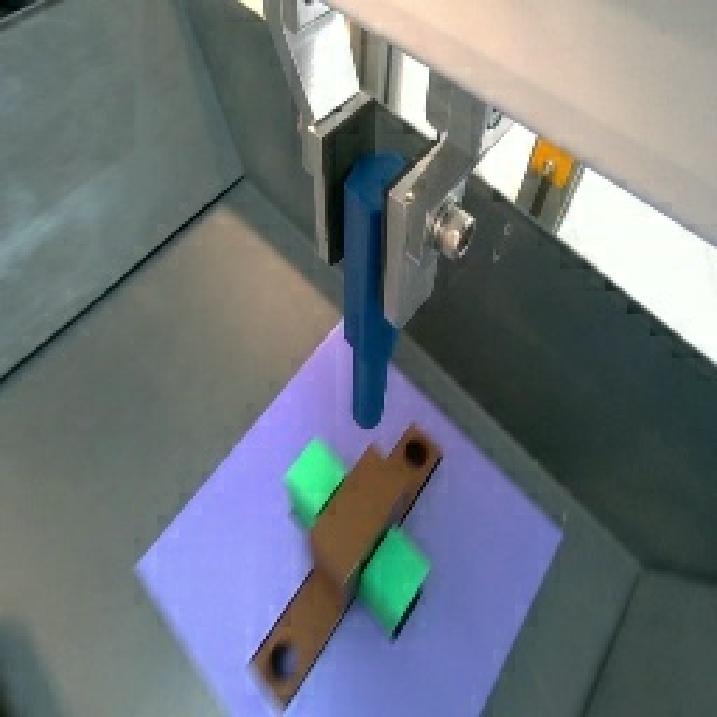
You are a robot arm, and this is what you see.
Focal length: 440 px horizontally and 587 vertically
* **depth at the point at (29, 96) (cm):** 43.9
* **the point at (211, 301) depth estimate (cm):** 48.2
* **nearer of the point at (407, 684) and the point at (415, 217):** point at (415, 217)
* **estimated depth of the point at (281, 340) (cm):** 46.5
